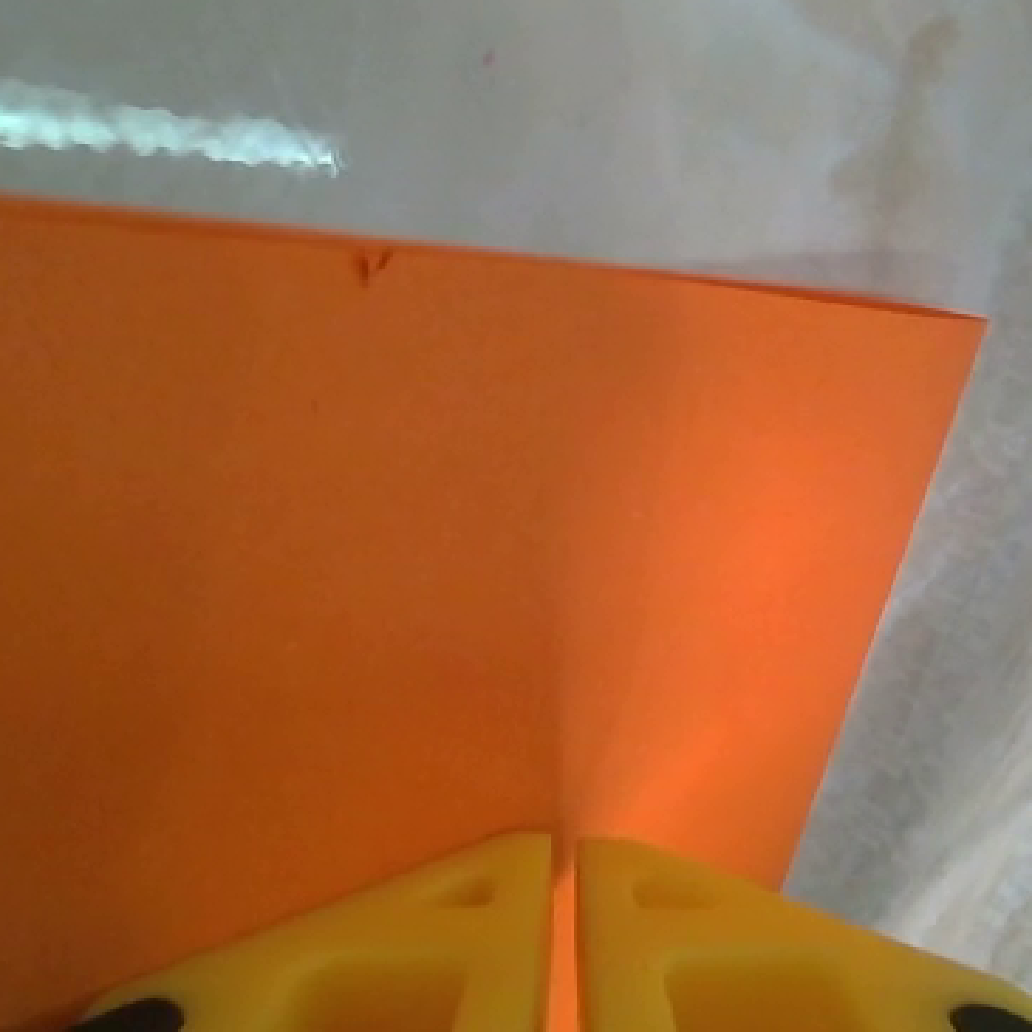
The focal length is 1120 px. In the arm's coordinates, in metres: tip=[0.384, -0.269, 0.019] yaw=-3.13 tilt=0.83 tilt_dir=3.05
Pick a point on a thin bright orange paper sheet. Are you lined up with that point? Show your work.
Thin bright orange paper sheet: pixel (312, 564)
Going straight down, the gripper lands at: (541, 869)
Offset right in the image ≈ -0.019 m
Offset up in the image ≈ 0.040 m
Image right, in the arm's axes = (cos(yaw), sin(yaw)) = (cos(-3.13), sin(-3.13)) = (-1.000, -0.012)
Image up, in the arm's axes = (-sin(yaw), cos(yaw)) = (0.012, -1.000)
Move = offset right × image right + offset up × image up = -0.019 × (-1.000, -0.012) + 0.040 × (0.012, -1.000) = (0.019, -0.040) m
New position = tip + move = (0.384, -0.269) + (0.019, -0.040) = (0.403, -0.309) m
Length of the move = √(0.019² + (-0.040)²) = 0.044 m
Lined up (within 0.02 m)? 0.044 ≥ 0.02, so no
